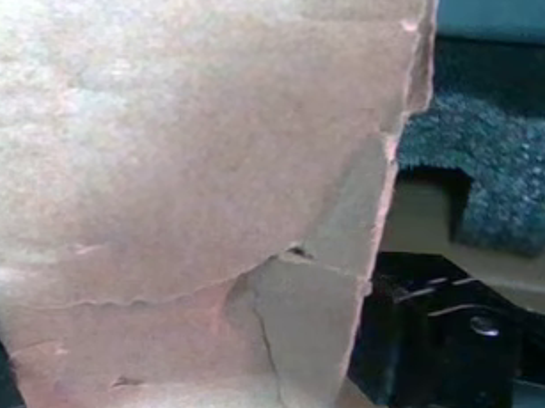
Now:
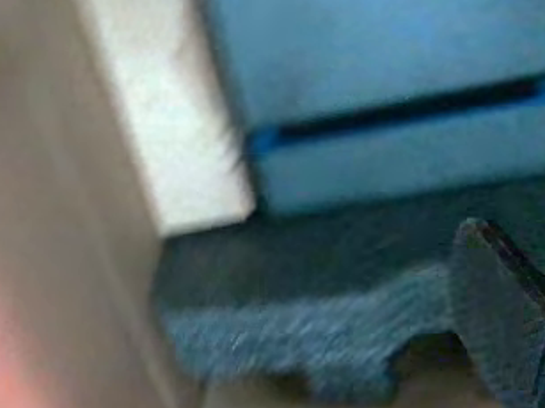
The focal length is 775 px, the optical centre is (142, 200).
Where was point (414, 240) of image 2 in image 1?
[454, 72]
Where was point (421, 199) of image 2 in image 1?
[466, 41]
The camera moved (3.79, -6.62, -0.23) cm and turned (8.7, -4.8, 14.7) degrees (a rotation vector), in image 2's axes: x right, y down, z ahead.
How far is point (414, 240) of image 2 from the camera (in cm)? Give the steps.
Match in image 1: (454, 72)
Lens distortion: small
With the camera's turn undone = (454, 72) rotated by (-8.7, 4.8, -14.7) degrees = (495, 103)
Parallax in y = 103 − 240 = -137 px
Pixels from centre = 103 − 200 = -97 px
Depth = (focal length × move down − pixels from centre × move ahead) / parallax = (775 × (-6.62) − (-97) × (-0.23)) / (-137) = (-5130.5 − 22.31) / (-137) = -5152.81 / (-137) = 37.6 cm
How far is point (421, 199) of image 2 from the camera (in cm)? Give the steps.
Match in image 1: (466, 41)
Lens distortion: small
With the camera's turn undone = (466, 41) rotated by (-8.7, 4.8, -14.7) degrees = (497, 71)
Parallax in y = 71 − 199 = -128 px
Pixels from centre = 71 − 200 = -129 px
Depth = (focal length × move down − pixels from centre × move ahead) / parallax = (775 × (-6.62) − (-129) × (-0.23)) / (-128) = (-5130.5 − 29.67) / (-128) = -5160.17 / (-128) = 40.3 cm
